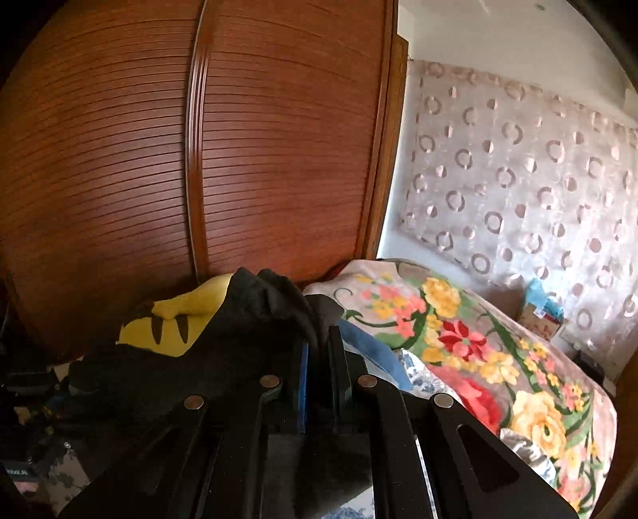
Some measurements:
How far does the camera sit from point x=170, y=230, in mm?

I'd estimate 629 millimetres.

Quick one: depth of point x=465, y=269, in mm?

The depth is 1594 millimetres.

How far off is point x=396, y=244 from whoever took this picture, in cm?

About 206.6 centimetres from the camera.

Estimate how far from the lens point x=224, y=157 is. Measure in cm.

Maybe 63.0 centimetres.

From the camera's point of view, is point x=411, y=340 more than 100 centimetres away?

No.

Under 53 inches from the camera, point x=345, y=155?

Yes.

